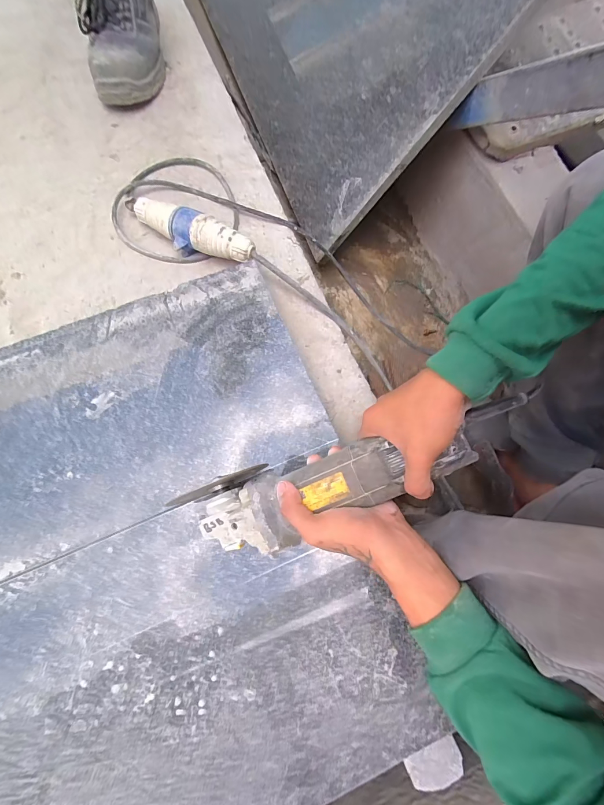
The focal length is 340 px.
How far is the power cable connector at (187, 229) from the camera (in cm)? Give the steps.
Edge pixels: (133, 211), (252, 255)
Actual span ~ 18.9 cm
Apparent span = sqrt((252 - 133)**2 + (255 - 211)**2) = 127 px
Distance from the camera = focal length * actual span / apparent span = 340 * 18.9 / 127 = 50.6 cm
